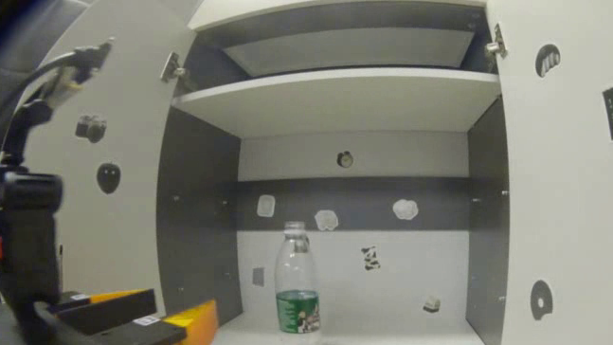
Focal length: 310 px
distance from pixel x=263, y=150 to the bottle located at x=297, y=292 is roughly 0.377 m
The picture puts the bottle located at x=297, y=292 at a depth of 0.393 m.
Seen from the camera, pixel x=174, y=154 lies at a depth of 0.454 m.
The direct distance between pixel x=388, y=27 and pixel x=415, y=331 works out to 0.621 m.
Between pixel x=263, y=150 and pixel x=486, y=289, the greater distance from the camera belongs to pixel x=263, y=150.
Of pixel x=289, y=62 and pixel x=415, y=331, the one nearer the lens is pixel x=415, y=331.
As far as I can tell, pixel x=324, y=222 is 0.590 m from the camera.
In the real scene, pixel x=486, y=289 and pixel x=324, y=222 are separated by 0.336 m, point to point.
